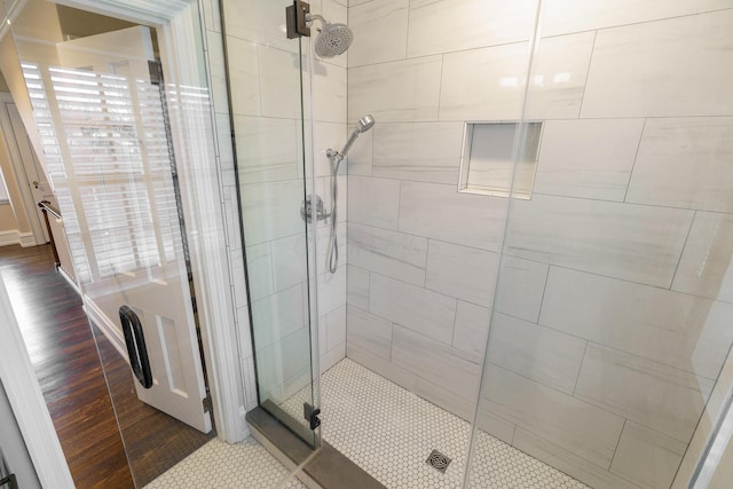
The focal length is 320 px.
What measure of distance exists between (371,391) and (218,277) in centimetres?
125

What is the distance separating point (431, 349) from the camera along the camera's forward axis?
1885 mm

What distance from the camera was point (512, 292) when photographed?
58.9 inches

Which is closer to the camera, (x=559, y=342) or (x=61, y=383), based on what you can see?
(x=559, y=342)

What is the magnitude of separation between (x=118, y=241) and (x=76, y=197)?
266 millimetres

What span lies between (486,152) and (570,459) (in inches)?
60.0

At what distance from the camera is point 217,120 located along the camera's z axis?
4.13ft

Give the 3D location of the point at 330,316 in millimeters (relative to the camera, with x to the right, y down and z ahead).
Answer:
(-243, 486, 2141)

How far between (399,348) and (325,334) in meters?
0.50

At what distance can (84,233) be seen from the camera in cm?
162

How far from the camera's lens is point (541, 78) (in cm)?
125

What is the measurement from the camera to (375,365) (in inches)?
86.9

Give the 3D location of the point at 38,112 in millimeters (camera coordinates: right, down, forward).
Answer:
(-1431, -574, 1385)

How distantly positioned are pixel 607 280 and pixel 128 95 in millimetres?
2021

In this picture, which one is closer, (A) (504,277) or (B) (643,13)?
(B) (643,13)

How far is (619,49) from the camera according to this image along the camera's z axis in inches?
43.1

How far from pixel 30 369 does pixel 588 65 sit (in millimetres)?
1865

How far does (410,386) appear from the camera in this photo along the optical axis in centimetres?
205

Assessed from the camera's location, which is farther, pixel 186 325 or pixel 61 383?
pixel 61 383

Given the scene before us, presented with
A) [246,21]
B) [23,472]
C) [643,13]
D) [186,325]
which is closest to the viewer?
[23,472]

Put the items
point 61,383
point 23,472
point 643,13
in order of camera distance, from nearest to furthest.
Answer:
point 23,472
point 643,13
point 61,383

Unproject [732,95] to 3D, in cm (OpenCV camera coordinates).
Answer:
(111, -45, 97)

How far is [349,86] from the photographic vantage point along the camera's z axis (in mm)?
1819
